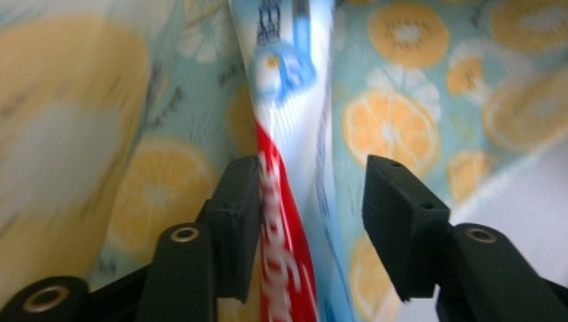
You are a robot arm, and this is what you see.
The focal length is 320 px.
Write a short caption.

A gripper's black fingers straddle a slim, colorful package lying on a citrus-print surface.

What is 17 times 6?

17 times 6 is 102.

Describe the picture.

A blurry close-up shows black gripper fingers on either side of a long, narrow white, red and blue package on a pale teal surface patterned with orange slices.

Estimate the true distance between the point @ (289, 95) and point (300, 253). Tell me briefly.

Estimated: 5.7 cm.

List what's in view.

A long white, red and blue package, a cloth or sheet printed with citrus slices and flowers, and black gripper fingers.

